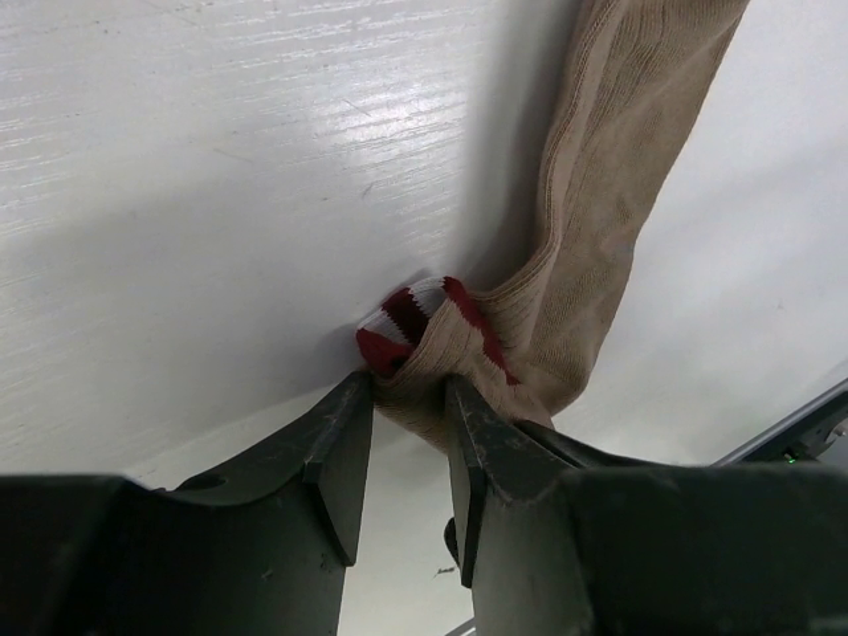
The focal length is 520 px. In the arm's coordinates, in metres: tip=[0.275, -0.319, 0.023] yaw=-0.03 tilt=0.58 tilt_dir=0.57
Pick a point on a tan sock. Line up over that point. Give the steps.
Tan sock: at (643, 60)
Spot straight below the gripper: (407, 381)
Error right in the image ≈ 0.076 m
Error up in the image ≈ 0.079 m
Image right, in the arm's axes = (cos(yaw), sin(yaw)) = (cos(-0.03), sin(-0.03)) = (1.000, -0.030)
Image up, in the arm's axes = (-sin(yaw), cos(yaw)) = (0.030, 1.000)
Move = error right * image right + error up * image up = 0.076 * (1.000, -0.030) + 0.079 * (0.030, 1.000) = (0.078, 0.077) m
Target = tip + move = (0.275, -0.319) + (0.078, 0.077) = (0.353, -0.242) m
Length of the move = sqrt(0.078^2 + 0.077^2) = 0.110 m
Lined up before the move (within 0.02 m)? 0.110 >= 0.02, so no
